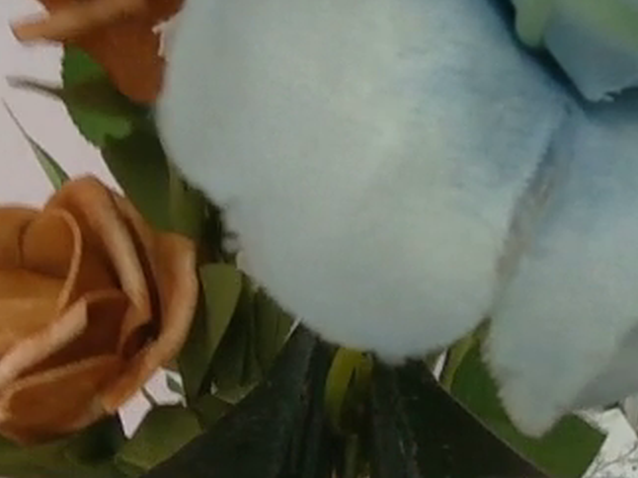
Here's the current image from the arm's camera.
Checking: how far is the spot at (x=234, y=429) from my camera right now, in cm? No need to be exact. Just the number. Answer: 9
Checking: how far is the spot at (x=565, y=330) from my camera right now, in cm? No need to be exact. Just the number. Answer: 7
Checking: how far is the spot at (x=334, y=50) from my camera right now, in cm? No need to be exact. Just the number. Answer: 7
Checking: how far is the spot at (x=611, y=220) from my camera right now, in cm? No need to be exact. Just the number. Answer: 7
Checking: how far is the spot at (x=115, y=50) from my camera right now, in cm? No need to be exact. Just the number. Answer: 11
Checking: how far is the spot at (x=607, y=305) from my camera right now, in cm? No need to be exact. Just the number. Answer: 7
